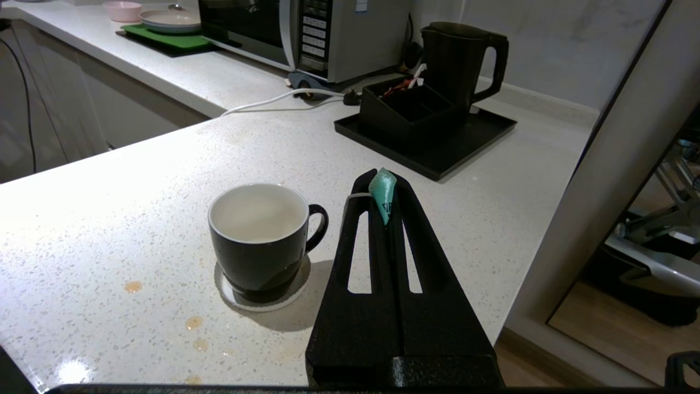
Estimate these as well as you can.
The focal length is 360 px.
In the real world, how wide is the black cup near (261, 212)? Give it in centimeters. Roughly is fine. 10 cm
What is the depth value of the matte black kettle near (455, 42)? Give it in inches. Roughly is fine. 27 in
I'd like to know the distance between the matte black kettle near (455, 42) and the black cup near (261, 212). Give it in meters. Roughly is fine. 0.54 m
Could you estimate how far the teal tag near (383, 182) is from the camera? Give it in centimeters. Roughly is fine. 11 cm
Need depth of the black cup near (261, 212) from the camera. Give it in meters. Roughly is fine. 0.36 m
